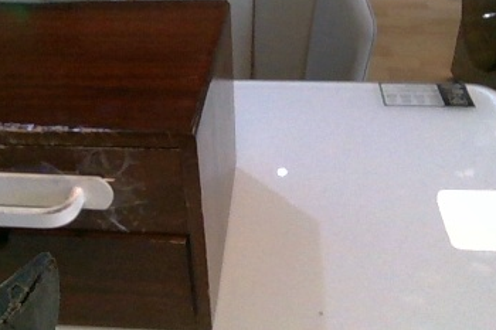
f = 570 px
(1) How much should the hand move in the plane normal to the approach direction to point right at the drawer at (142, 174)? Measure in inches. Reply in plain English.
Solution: To center the drawer at (142, 174) on the tool axis, the gripper moves 3.1 inches left and 5.8 inches down.
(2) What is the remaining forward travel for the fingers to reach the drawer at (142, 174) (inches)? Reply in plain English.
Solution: Counting only the direction the gripper points, the drawer at (142, 174) is ahead of the jaw tips by 10.2 inches.
